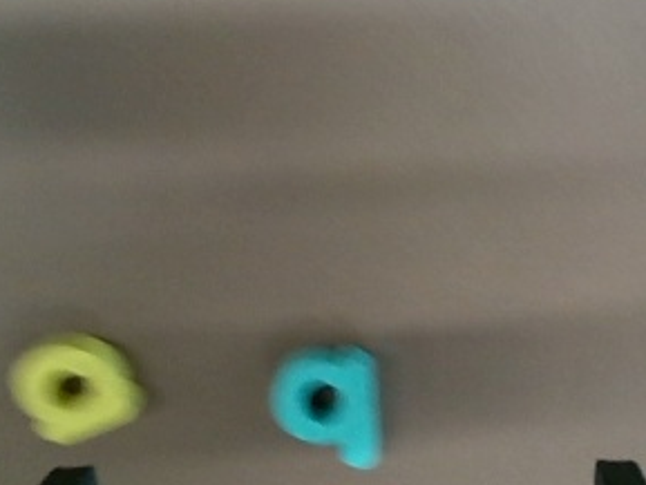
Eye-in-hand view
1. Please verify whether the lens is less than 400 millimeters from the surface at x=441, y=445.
Yes.
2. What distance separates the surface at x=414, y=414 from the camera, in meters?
0.237
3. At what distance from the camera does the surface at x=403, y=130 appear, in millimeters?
208
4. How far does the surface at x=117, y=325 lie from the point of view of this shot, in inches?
9.1
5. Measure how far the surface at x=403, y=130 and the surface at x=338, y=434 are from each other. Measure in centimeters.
8.1
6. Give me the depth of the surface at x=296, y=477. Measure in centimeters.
24.5
